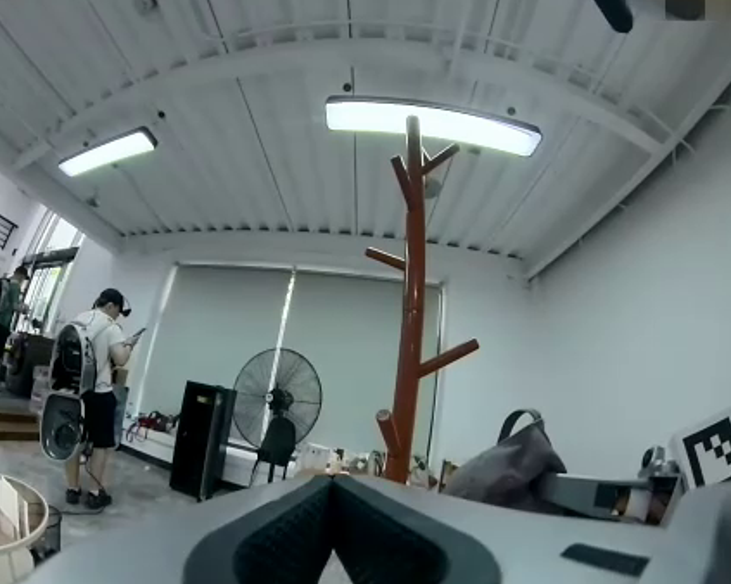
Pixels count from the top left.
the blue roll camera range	No blue roll in view.
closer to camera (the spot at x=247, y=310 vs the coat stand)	The coat stand.
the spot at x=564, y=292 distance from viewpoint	2.4 m.
